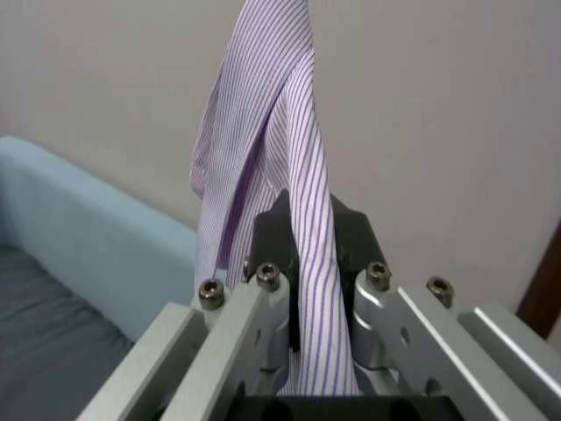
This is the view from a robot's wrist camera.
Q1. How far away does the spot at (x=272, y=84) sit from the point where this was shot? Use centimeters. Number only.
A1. 14.6

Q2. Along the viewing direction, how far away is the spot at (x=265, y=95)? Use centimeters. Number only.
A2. 14.8

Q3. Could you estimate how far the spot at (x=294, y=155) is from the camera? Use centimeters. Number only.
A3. 12.5

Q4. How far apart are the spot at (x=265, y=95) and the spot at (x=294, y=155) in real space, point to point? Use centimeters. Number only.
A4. 3.8

